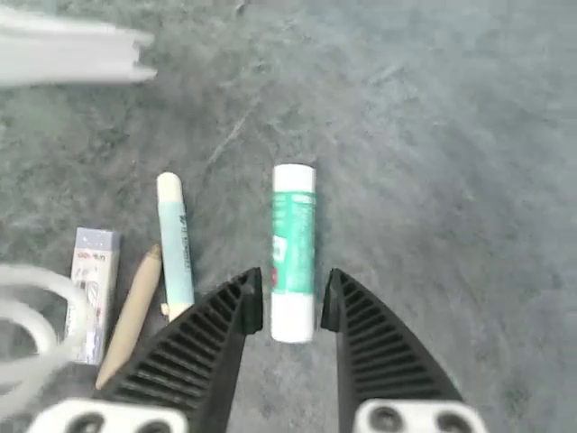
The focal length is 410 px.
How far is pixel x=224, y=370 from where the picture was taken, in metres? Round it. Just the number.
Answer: 0.10
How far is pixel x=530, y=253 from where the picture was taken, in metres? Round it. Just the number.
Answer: 0.22
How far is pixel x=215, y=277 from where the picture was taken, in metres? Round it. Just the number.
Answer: 0.20
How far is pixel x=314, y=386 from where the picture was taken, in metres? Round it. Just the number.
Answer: 0.20
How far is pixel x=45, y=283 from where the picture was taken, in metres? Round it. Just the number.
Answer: 0.20
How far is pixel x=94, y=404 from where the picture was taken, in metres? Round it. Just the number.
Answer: 0.07
